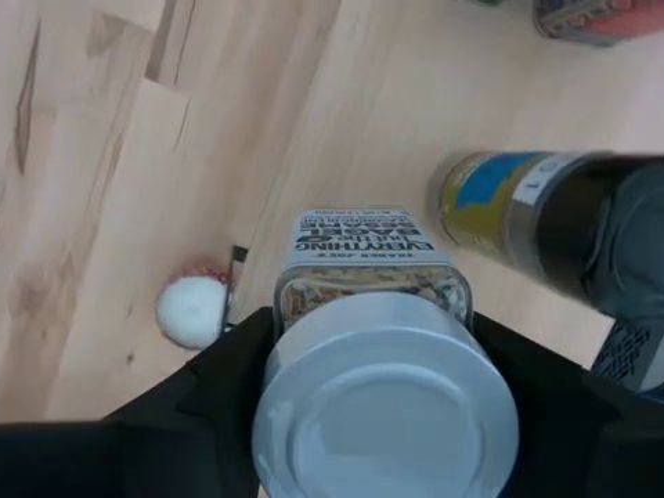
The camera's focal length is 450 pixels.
| closer: point (x=18, y=32) or point (x=655, y=141) | point (x=655, y=141) |
| closer: point (x=436, y=96) or point (x=226, y=469) | point (x=226, y=469) |
| closer: point (x=421, y=137) or point (x=305, y=29) | point (x=421, y=137) |
| viewer distance to point (x=423, y=139) (centimetres) | 20.4 |
